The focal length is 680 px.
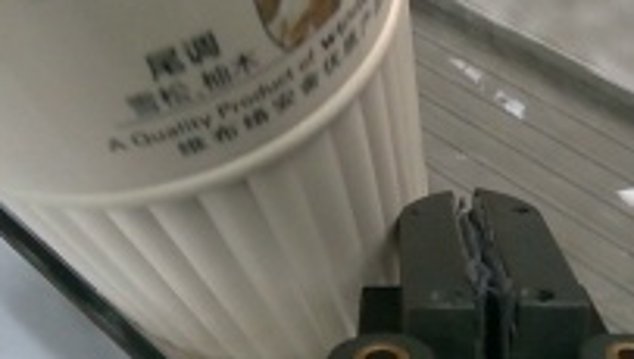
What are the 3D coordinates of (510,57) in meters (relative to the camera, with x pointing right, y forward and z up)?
(0.064, 0.219, 0.040)

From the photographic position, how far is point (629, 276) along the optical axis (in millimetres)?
170

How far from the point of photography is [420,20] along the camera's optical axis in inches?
9.29

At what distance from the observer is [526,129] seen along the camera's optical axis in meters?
0.20

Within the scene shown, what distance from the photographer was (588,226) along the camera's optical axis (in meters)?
0.18

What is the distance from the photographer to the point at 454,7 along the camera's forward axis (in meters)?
0.24

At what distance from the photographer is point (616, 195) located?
184mm

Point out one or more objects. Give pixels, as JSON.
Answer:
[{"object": "cream pump bottle", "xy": [132, 70]}]

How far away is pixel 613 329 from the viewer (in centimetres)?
16.3

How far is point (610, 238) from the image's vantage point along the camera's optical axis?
0.18m
